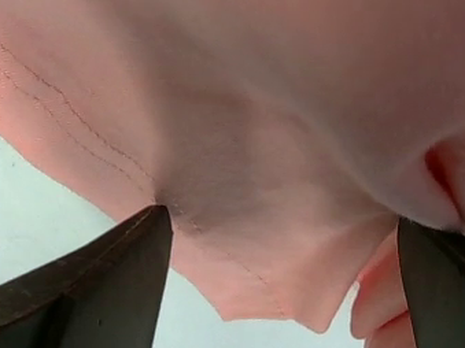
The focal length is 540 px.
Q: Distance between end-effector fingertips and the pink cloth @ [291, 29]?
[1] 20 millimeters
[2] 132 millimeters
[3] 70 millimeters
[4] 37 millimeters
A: [3]
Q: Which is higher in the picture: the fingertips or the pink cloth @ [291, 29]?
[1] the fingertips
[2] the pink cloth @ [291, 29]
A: [2]
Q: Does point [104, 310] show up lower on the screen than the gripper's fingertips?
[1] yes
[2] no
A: [1]
